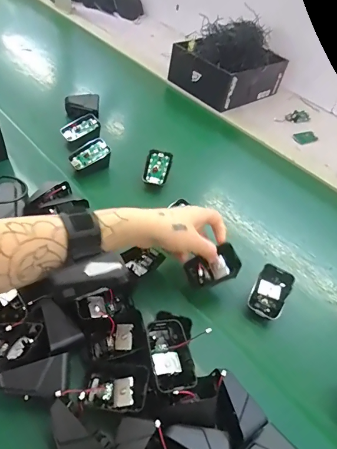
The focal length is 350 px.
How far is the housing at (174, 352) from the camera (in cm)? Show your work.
Edges: (163, 311), (170, 392)
True span ~ 8.5 cm
Span in the image = sqrt((170 - 163)**2 + (392 - 311)**2) = 81 px
Depth = focal length * true span / span in the image = 350 * 8.5 / 81 = 36.7 cm
